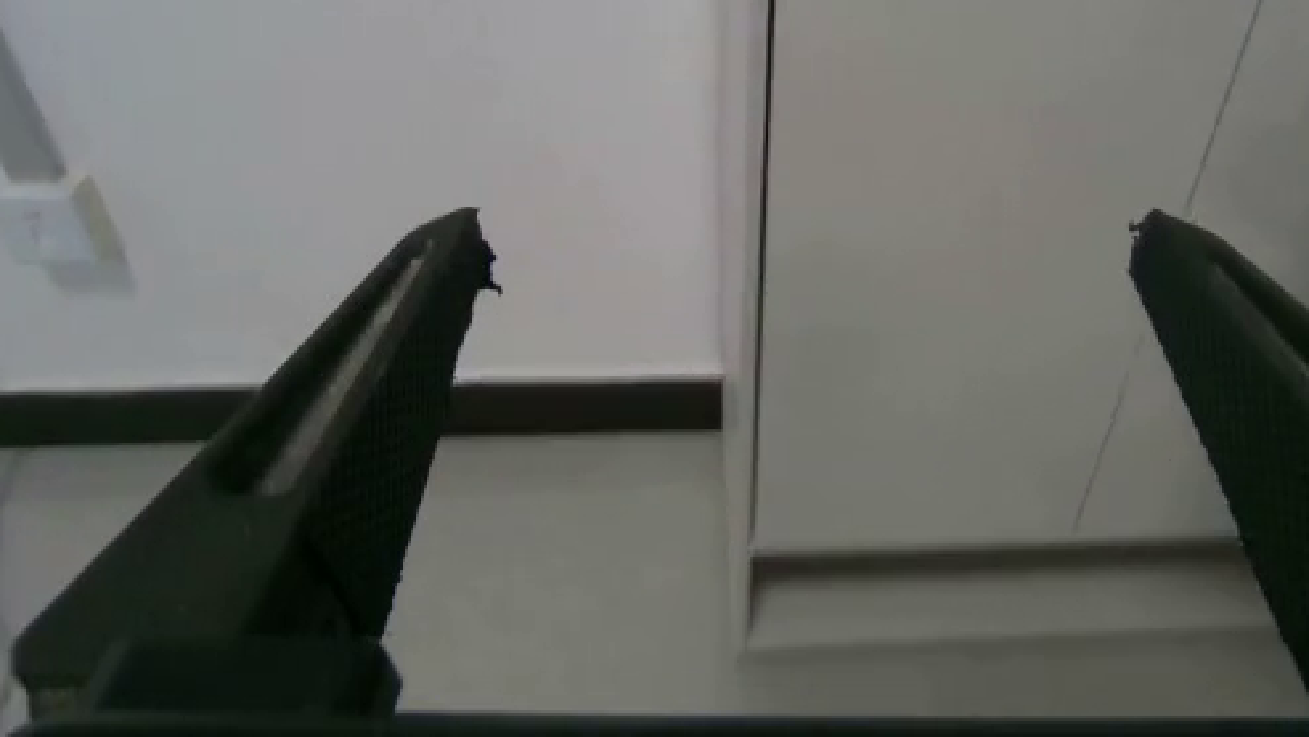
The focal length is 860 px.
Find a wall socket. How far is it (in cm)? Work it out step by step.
Pixel: (49, 216)
Edge pixels: (0, 233), (107, 216)
Size in pixels = √((107 - 0)² + (233 - 216)²) = 108 px
Actual size ≈ 9.2 cm
Distance = focal length · actual size / size in pixels = 860 · 9.2 / 108 = 73.3 cm
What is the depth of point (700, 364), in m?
0.930
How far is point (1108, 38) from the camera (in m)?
0.484
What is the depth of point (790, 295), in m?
0.559
